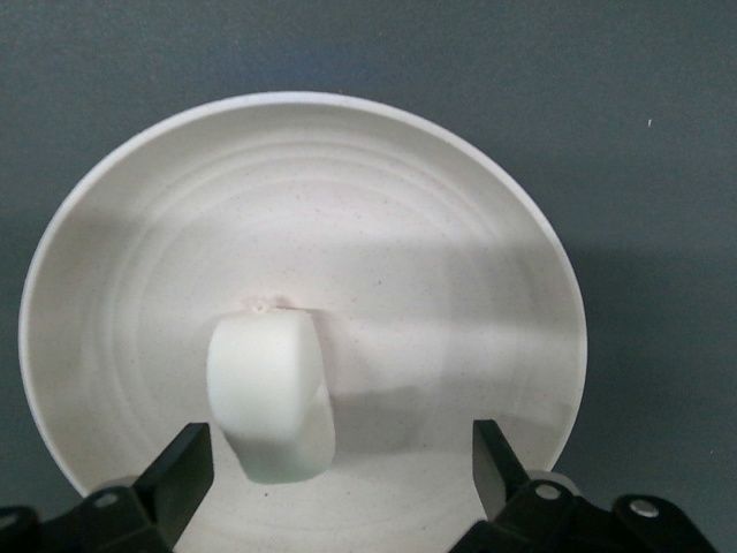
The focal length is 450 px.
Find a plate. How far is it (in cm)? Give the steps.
Position in the image: (461, 242)
Edge pixels: (20, 322), (585, 322)
Size in the image = 585 - 20 = 565 px
True size ≈ 19.4 cm
Depth = focal length × true size / size in the image = 450 × 19.4 / 565 = 15.5 cm
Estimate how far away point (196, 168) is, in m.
0.148
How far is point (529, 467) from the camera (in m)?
0.181
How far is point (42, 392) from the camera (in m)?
0.156
